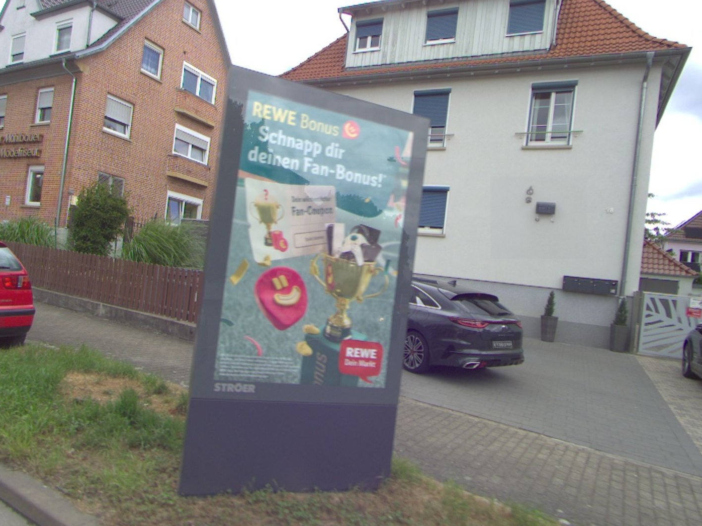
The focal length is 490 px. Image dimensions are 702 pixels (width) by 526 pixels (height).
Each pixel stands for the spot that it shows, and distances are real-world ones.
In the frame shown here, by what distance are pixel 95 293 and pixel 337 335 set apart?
8.00 metres

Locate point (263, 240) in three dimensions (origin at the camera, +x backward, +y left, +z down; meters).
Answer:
(-3.02, 0.54, -0.13)

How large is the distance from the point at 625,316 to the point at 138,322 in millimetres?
11016

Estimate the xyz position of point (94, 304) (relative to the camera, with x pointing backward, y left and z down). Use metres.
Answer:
(-9.30, 4.96, 0.76)

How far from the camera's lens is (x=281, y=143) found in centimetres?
302

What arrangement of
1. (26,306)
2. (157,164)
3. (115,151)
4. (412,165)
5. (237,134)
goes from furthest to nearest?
(157,164)
(115,151)
(26,306)
(412,165)
(237,134)

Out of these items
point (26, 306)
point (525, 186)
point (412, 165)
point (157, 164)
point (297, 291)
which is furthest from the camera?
point (157, 164)

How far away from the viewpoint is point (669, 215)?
3052cm

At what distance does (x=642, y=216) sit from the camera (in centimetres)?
1255

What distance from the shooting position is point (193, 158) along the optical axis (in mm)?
23939

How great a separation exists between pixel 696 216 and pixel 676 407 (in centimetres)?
4700

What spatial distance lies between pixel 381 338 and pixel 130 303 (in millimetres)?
7239

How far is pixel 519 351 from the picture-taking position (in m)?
7.45

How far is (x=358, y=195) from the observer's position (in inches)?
127

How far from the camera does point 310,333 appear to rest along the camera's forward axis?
3114mm

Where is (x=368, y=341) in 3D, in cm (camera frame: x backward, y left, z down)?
(-326, -11, 50)

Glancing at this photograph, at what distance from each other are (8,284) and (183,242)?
15.7 feet

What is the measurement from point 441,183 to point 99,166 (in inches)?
540

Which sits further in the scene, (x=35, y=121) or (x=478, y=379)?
(x=35, y=121)

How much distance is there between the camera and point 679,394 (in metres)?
8.32

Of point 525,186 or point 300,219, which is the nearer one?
point 300,219

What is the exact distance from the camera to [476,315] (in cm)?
720

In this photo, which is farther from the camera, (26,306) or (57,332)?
(57,332)
